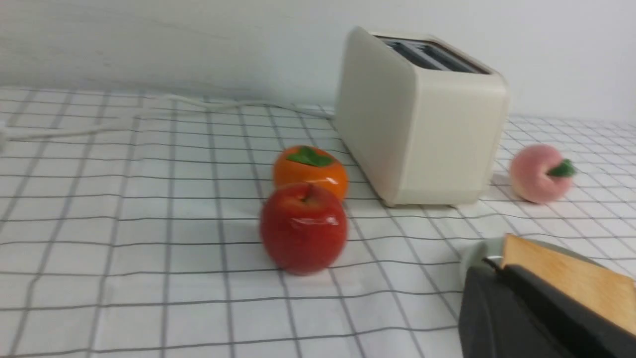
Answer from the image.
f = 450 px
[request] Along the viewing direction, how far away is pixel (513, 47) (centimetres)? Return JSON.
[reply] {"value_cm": 85}
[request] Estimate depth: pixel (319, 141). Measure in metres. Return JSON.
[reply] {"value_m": 0.65}
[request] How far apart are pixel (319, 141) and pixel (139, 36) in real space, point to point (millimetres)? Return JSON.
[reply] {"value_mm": 318}
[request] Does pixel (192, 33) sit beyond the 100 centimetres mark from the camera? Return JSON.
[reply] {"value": false}
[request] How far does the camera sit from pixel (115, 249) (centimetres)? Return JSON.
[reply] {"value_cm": 38}
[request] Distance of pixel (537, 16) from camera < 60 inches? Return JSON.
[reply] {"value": true}
